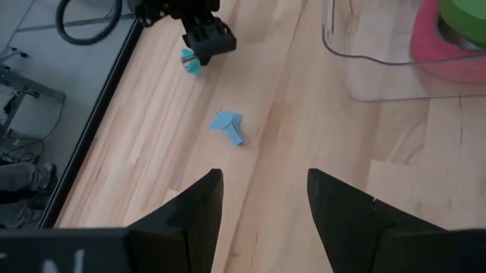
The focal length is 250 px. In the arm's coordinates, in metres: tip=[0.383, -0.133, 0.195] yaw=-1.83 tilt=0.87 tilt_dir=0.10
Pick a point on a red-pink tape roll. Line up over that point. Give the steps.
Red-pink tape roll: at (465, 71)
Where the gripper would land: (323, 227)
Gap right in the picture ≈ 0.168 m
Gap up in the picture ≈ 0.145 m
Picture right, in the arm's axes = (cos(yaw), sin(yaw)) = (cos(-1.83), sin(-1.83)) = (-0.256, -0.967)
Picture up, in the arm's axes = (-sin(yaw), cos(yaw)) = (0.967, -0.256)
Move = gap right · picture right + gap up · picture up = 0.168 · (-0.256, -0.967) + 0.145 · (0.967, -0.256) = (0.097, -0.200) m
Goal = tip + move = (0.383, -0.133) + (0.097, -0.200) = (0.480, -0.333) m
Length of the move = √(0.097² + (-0.200)²) = 0.222 m
Lined up to begin with (within 0.02 m)? 0.222 ≥ 0.02, so no
